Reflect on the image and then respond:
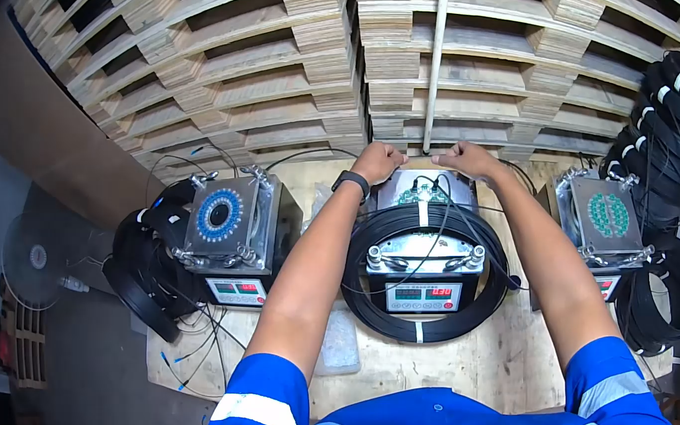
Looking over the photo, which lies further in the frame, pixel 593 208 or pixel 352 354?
pixel 352 354

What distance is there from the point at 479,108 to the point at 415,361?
0.753m

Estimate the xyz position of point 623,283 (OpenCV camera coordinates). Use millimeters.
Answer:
(697, 166, 503)

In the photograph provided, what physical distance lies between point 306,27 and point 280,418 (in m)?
0.749

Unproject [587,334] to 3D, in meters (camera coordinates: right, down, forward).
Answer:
(0.247, 0.123, 0.218)

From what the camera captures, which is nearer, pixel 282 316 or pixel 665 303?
pixel 282 316

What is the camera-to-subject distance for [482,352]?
644 millimetres

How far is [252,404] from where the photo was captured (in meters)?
0.229

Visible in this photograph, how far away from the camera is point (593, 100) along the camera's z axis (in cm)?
64.6

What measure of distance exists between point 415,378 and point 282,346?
0.519m

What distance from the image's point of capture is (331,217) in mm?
413

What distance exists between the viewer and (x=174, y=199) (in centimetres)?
90.5

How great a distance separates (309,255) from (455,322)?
0.397 metres

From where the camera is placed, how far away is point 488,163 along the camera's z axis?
46.6 centimetres

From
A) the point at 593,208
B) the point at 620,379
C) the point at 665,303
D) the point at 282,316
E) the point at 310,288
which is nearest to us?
the point at 620,379

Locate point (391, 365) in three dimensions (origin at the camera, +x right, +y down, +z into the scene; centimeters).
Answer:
(11.6, 37.6, 68.2)

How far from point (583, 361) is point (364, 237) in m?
0.380

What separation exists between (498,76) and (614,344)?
76.7 centimetres

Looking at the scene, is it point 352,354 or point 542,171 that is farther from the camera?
point 542,171

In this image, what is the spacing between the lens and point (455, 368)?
0.645 meters

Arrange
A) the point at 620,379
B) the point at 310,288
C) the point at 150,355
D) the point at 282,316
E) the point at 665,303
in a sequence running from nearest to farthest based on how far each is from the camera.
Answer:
1. the point at 620,379
2. the point at 282,316
3. the point at 310,288
4. the point at 665,303
5. the point at 150,355

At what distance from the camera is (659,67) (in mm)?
368

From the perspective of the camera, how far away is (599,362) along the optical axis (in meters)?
0.183
